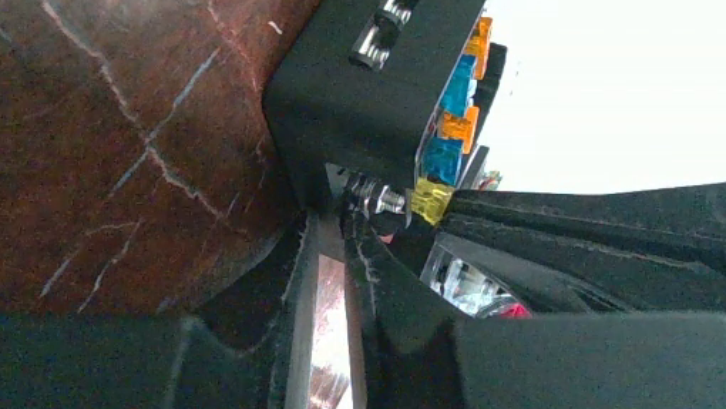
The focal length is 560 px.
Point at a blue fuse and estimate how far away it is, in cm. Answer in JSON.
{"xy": [442, 161], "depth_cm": 15.9}
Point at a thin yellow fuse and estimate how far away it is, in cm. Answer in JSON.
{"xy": [430, 201], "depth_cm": 15.1}
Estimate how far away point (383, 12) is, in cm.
11.2
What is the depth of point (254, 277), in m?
0.097
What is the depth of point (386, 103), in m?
0.101
